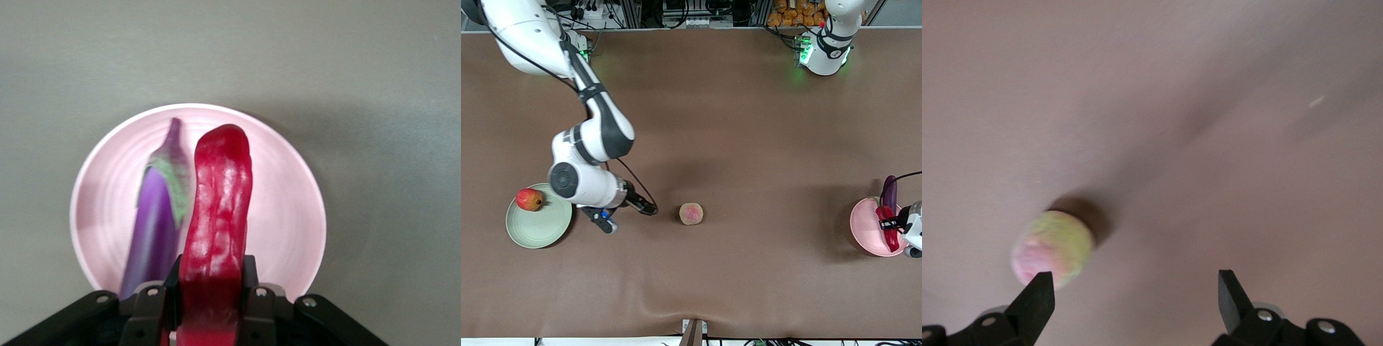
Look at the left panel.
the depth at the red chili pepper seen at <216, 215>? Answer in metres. The camera is 0.119m from the red chili pepper seen at <216, 215>.
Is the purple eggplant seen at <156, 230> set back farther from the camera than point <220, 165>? yes
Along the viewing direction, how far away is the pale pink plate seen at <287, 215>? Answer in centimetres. It's about 23.0cm away.
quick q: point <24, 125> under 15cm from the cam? no
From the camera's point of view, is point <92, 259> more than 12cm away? yes
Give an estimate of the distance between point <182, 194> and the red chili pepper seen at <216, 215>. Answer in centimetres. 9.1cm
